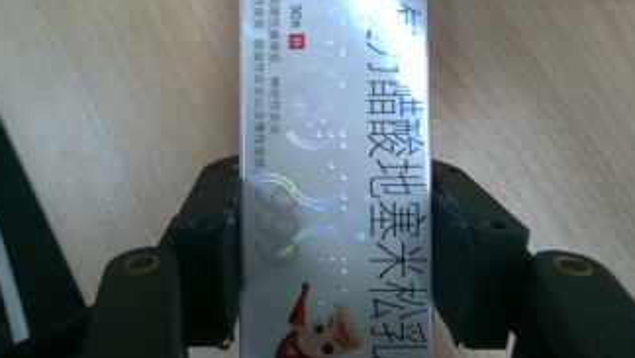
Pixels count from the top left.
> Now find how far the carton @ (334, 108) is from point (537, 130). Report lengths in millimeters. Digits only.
67
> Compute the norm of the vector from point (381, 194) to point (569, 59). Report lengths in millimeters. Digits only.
75
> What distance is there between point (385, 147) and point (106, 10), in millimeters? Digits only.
89
